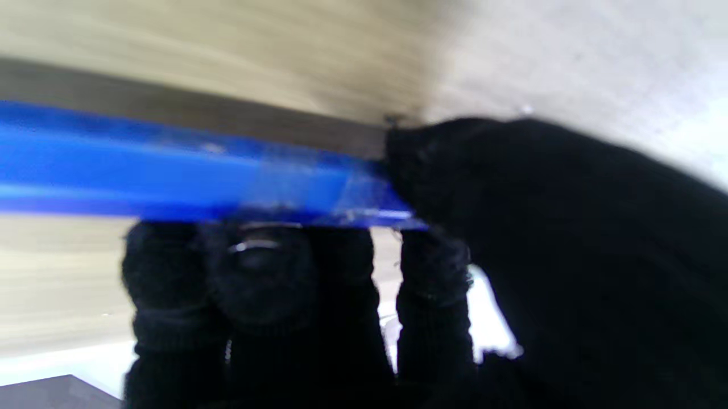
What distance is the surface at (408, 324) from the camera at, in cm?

The depth is 12.3cm.

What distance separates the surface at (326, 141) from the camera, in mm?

I'd estimate 71mm.

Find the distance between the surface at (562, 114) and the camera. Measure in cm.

Looks like 7.6cm.

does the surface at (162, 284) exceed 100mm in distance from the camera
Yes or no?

no

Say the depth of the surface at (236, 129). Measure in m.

0.062m from the camera.

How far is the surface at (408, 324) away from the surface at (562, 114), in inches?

Estimated: 3.5in.

